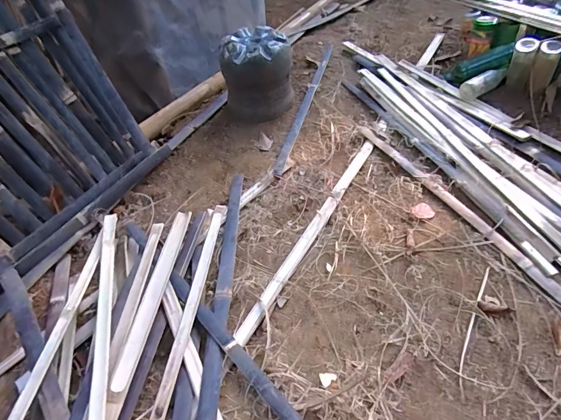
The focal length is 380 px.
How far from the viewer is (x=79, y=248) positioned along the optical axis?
1.05 m

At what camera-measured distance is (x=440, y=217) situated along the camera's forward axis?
0.97m

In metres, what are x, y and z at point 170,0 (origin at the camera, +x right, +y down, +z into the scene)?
(-0.402, -0.769, 1.391)

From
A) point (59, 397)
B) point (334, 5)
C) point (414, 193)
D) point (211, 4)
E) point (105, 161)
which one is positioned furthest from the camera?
point (334, 5)

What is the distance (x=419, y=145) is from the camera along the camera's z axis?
1.14 m

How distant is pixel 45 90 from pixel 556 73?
1548 millimetres

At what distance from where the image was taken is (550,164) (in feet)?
3.36

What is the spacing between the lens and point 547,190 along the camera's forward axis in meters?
0.96

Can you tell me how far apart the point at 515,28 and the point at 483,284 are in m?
0.94

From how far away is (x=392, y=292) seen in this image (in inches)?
32.75

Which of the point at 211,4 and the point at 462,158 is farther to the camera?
the point at 211,4

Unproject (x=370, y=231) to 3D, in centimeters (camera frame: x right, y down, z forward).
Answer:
(22.8, 5.4, 95.4)

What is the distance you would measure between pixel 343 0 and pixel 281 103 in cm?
116.1

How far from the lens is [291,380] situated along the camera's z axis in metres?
0.70

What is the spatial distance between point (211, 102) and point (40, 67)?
0.58 m

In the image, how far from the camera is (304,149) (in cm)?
121.4

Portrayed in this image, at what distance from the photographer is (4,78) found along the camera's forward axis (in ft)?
3.28

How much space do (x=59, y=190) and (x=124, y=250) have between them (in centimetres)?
28.5

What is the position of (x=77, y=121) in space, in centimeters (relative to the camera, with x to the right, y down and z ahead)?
(-61.0, -26.6, 113.7)

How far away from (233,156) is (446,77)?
0.80 m

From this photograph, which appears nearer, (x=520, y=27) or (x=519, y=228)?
(x=519, y=228)

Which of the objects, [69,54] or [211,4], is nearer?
[69,54]

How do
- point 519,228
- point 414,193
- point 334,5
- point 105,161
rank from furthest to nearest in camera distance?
point 334,5 → point 105,161 → point 414,193 → point 519,228
